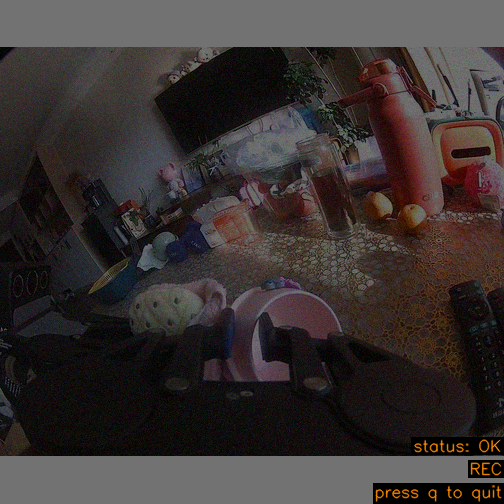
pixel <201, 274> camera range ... 0.5 m
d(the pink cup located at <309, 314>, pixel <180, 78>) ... 2.3 m
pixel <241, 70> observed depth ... 1.4 m
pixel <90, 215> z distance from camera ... 2.6 m
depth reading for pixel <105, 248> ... 2.6 m
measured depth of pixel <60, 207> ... 2.6 m
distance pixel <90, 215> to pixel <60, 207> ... 0.7 m
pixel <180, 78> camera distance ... 1.6 m
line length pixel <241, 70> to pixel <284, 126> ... 0.6 m
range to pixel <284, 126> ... 1.6 m
